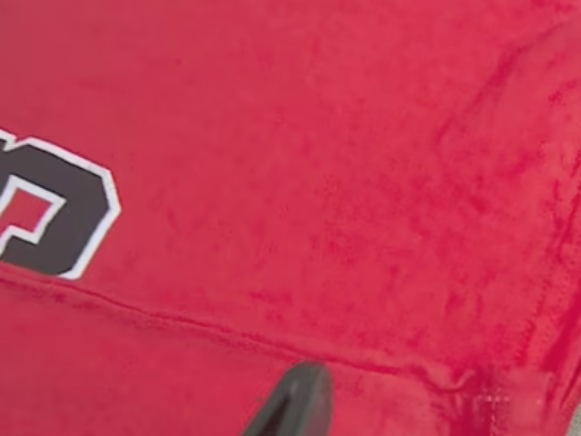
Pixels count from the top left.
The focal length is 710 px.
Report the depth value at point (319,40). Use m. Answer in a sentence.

In this image, the depth of point (319,40) is roughly 0.247 m.

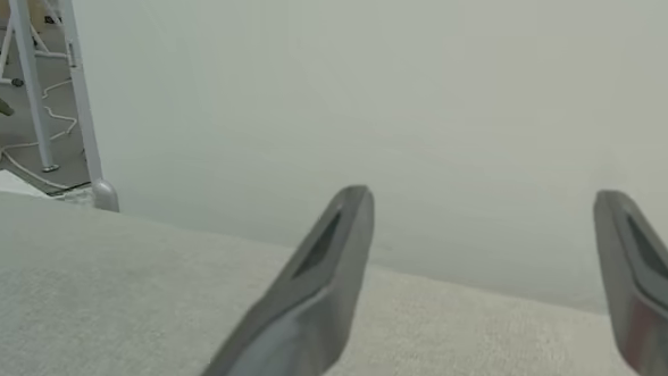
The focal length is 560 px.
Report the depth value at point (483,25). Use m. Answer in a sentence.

In this image, the depth of point (483,25) is roughly 0.574 m.

